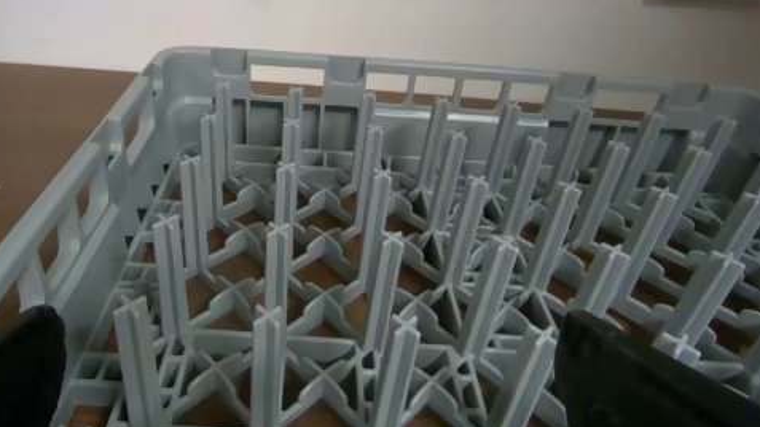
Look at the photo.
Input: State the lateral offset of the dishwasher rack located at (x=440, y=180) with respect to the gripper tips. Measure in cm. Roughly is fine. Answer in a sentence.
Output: The side offset from the fingertips to the dishwasher rack located at (x=440, y=180) works out to 9 cm right.
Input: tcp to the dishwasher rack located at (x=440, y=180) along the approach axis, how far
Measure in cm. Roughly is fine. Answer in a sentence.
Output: Projected onto the approach axis, the distance from the fingertips to the dishwasher rack located at (x=440, y=180) comes to 25 cm.
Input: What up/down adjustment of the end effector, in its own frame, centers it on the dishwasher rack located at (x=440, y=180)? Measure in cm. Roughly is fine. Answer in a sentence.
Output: The gripper's vertical error to the dishwasher rack located at (x=440, y=180), expressed in its own frame, is 10 cm down.
